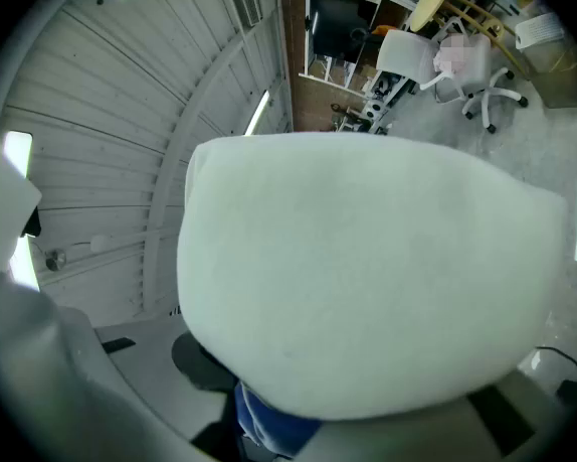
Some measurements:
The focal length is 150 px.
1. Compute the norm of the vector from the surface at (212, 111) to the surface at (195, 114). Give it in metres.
0.66m
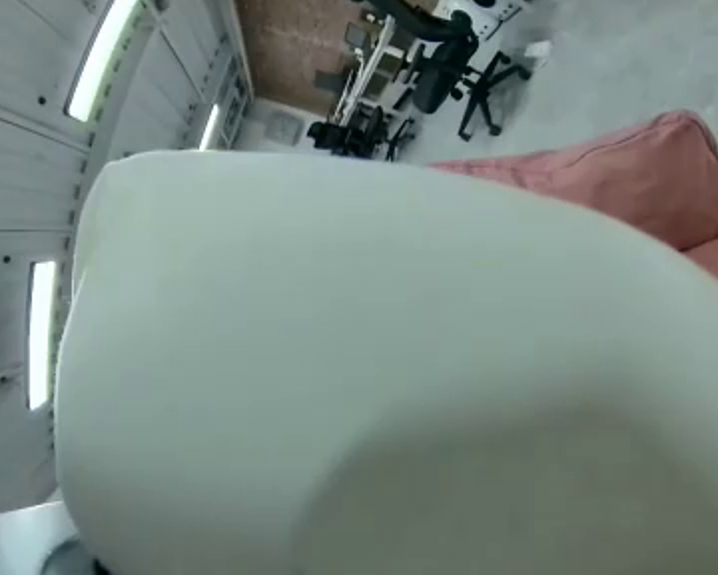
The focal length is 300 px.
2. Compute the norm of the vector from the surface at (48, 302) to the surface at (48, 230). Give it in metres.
0.73m
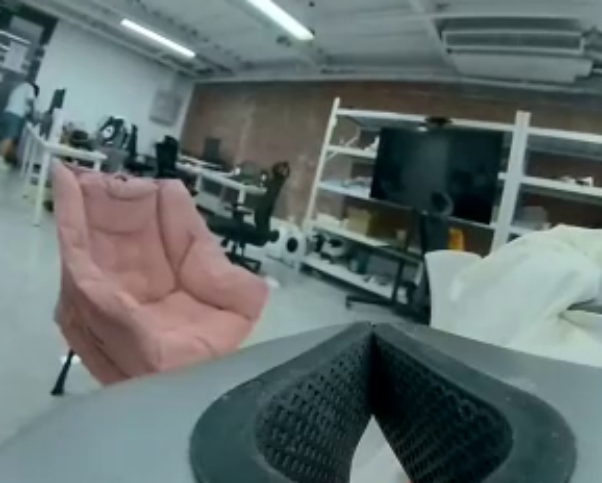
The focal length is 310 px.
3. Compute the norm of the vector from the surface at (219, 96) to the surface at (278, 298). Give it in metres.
4.69m
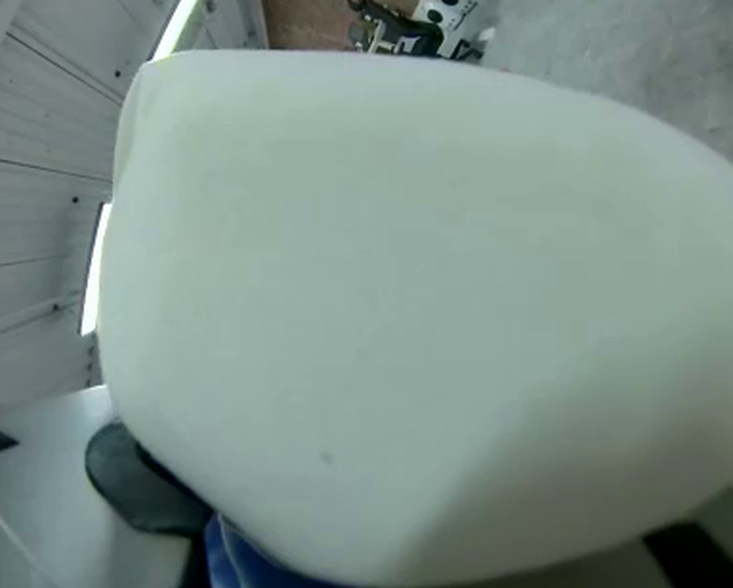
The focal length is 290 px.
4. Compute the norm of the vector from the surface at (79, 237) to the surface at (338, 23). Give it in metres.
4.37m
